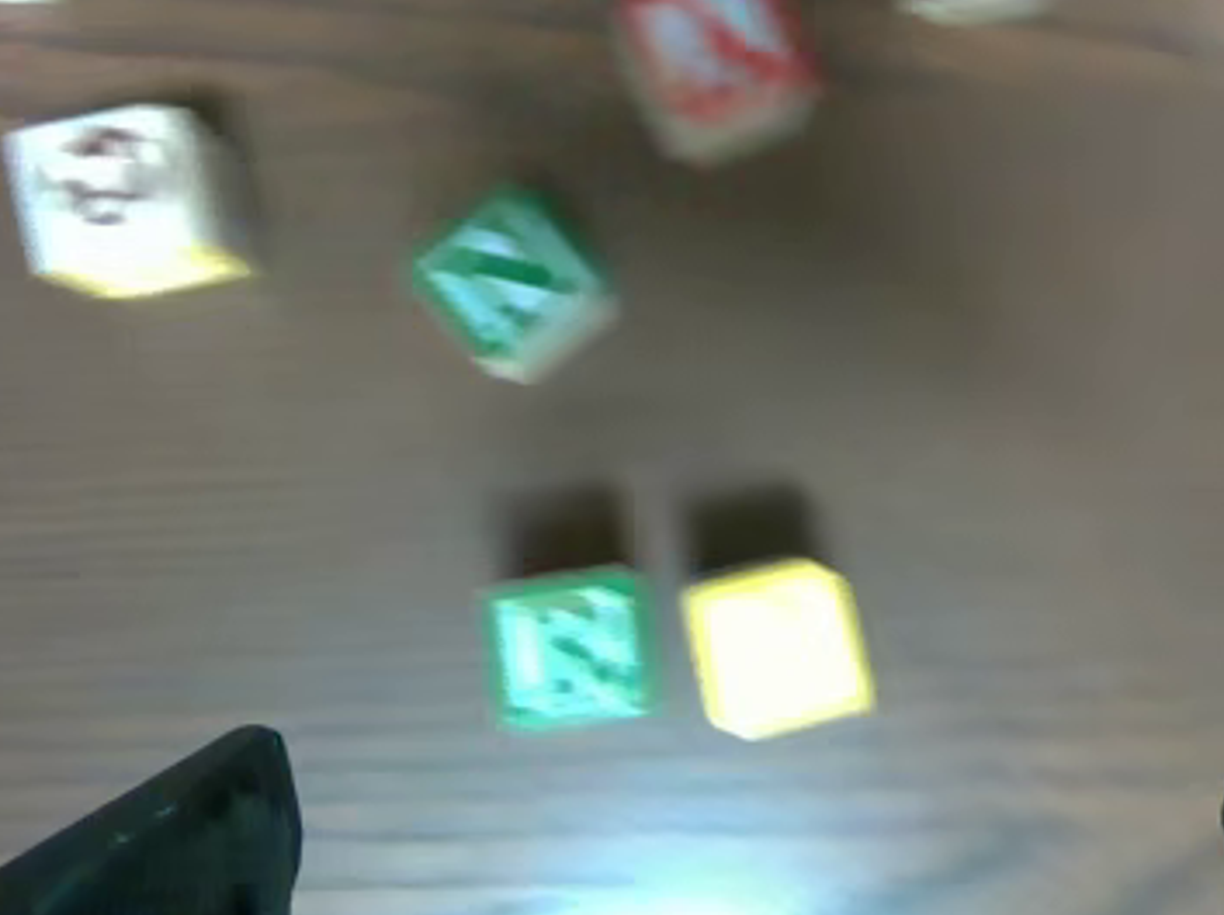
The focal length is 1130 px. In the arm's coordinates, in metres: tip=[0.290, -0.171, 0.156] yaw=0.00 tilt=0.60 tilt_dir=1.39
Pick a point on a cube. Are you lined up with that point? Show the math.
Cube: pixel (126, 171)
Where the gripper would land if it went straight down: (660, 640)
Gap right in the picture ≈ -0.111 m
Gap up in the picture ≈ 0.096 m
Picture right, in the arm's axes = (cos(yaw), sin(yaw)) = (cos(0.00), sin(0.00)) = (1.000, 0.000)
Picture up, in the arm's axes = (-sin(yaw), cos(yaw)) = (0.000, 1.000)
Move = gap right × picture right + gap up × picture up = -0.111 × (1.000, 0.000) + 0.096 × (0.000, 1.000) = (-0.111, 0.096) m
Goal = tip + move = (0.290, -0.171) + (-0.111, 0.096) = (0.179, -0.075) m
Distance to move = √((-0.111)² + 0.096²) = 0.147 m
Lined up (within 0.02 m)? 0.147 ≥ 0.02, so no
